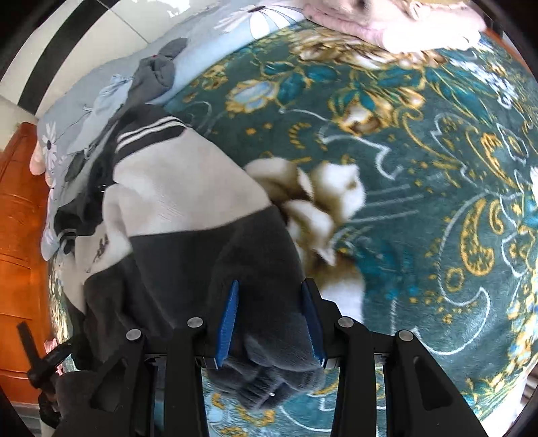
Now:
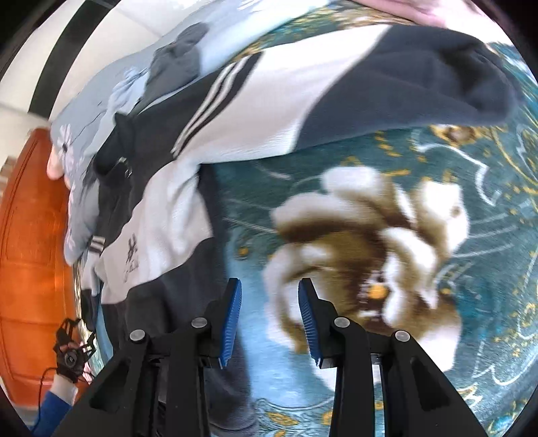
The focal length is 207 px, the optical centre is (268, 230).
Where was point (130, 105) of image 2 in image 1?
[113, 109]
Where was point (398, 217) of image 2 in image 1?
[300, 192]
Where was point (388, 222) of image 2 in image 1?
[291, 196]
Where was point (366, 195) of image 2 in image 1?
[274, 178]
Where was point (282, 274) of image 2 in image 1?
hidden
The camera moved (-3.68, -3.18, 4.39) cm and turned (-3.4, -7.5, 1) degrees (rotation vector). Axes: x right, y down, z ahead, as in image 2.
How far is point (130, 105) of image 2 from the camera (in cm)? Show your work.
In image 1: (113, 109)
Lens distortion: too large to triangulate
Estimated depth ≈ 35.8 cm
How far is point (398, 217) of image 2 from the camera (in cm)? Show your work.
In image 1: (300, 192)
Lens distortion: too large to triangulate
Estimated depth ≈ 10.9 cm
